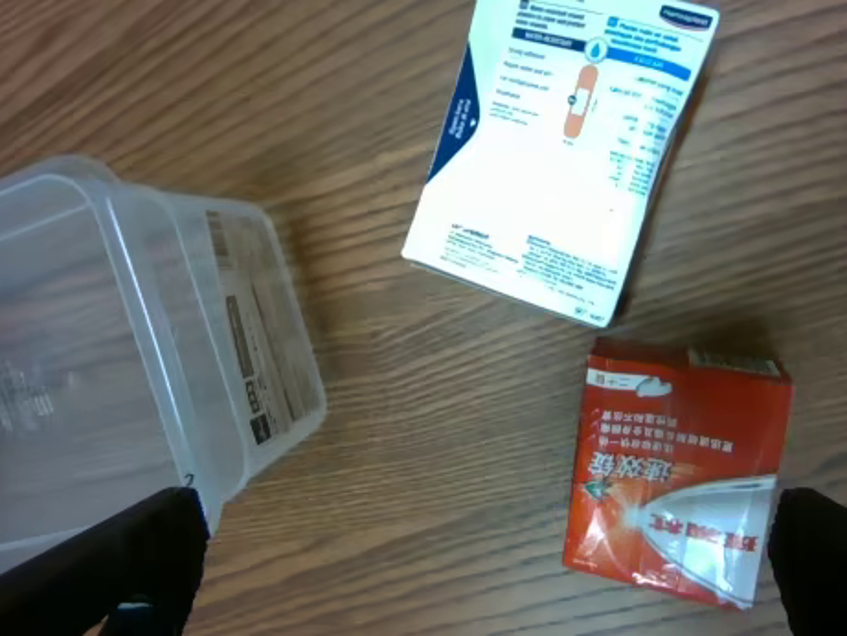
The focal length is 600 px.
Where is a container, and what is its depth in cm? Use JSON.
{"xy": [107, 368], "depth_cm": 31.9}
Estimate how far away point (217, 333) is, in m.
0.212
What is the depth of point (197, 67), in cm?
28.2
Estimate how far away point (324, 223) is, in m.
0.274
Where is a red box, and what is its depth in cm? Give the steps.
Position in the image: (688, 408)
Opposite edges: (660, 589), (694, 351)
Span in the image = √((694 − 660)² + (589 − 351)²) = 240 px
Physical span ≈ 9.0 cm
Distance = focal length × physical span / span in the image = 600 × 9.0 / 240 = 22.5 cm
